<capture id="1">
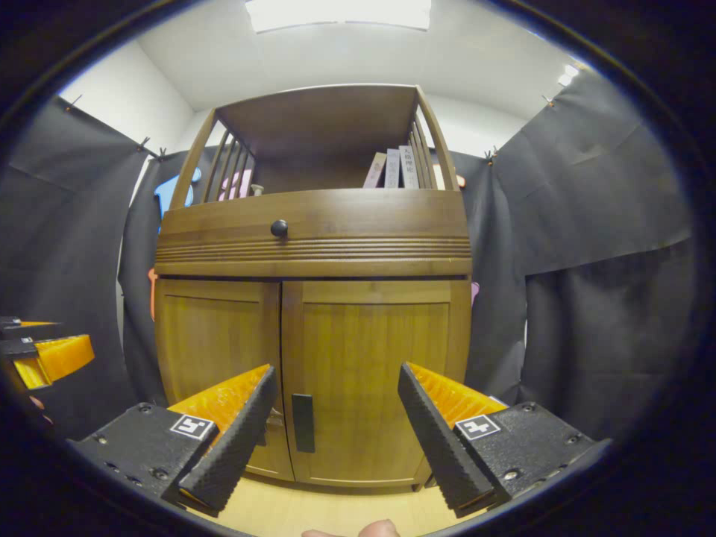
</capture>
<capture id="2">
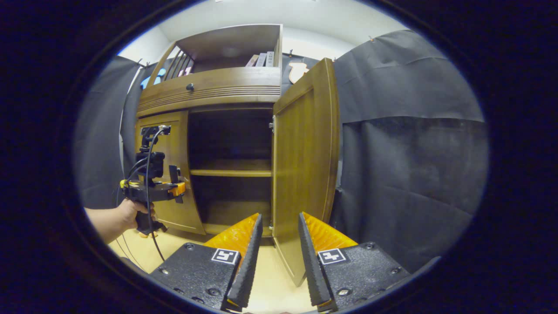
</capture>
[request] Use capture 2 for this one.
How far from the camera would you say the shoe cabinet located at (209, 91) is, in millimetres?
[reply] 332 mm
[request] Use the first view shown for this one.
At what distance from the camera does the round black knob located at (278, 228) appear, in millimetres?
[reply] 316 mm
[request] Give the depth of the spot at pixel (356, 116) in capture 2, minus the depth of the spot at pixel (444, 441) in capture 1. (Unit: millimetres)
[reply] 744 mm
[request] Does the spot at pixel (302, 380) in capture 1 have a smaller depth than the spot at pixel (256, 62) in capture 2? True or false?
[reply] true
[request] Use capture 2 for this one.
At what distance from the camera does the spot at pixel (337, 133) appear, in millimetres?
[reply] 114 mm
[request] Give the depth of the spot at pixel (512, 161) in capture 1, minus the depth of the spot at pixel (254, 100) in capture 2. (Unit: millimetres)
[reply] 536 mm
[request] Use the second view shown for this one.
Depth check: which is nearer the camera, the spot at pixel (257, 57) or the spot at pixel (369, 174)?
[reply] the spot at pixel (257, 57)
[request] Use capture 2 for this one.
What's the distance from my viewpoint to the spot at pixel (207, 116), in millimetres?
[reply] 472 mm
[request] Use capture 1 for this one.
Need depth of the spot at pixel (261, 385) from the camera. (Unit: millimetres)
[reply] 110 mm
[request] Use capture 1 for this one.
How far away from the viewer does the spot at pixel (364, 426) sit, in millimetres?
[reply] 291 mm
